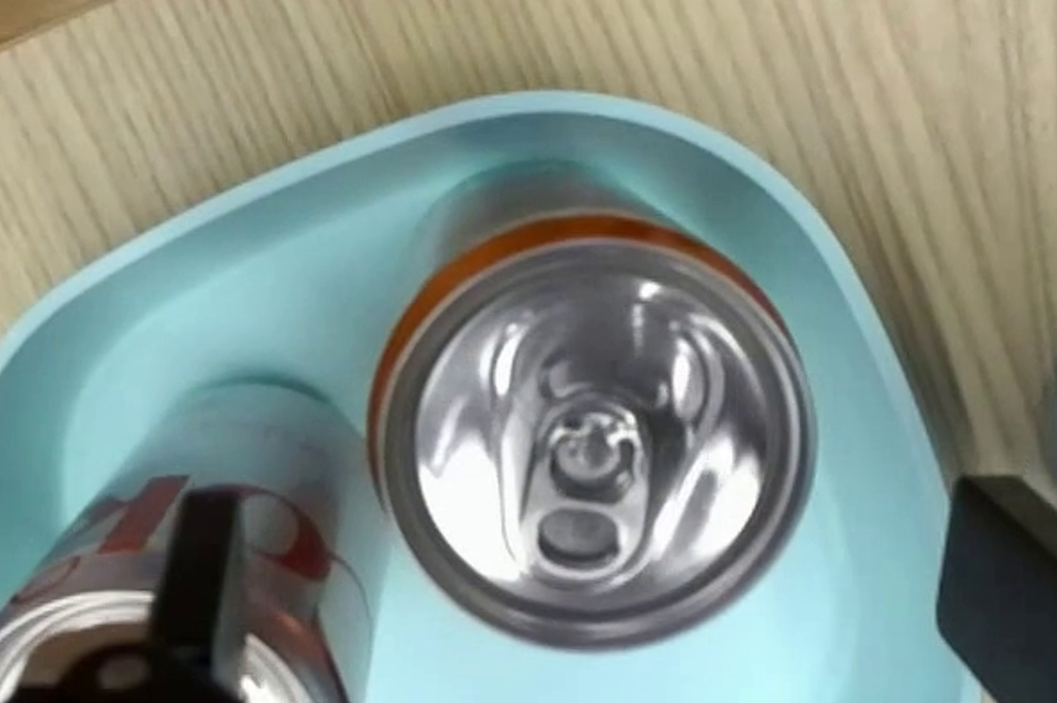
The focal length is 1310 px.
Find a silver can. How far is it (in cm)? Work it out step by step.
Pixel: (588, 396)
Endpoints: (401, 316), (782, 542)
Size in pixels = sqrt((782 - 401)**2 + (542 - 316)**2) = 443 px
Actual size ~ 5.5 cm
Distance = focal length * actual size / size in pixels = 1310 * 5.5 / 443 = 16.3 cm
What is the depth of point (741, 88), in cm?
25.4
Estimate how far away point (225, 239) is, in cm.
25.5
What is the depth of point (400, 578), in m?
0.29
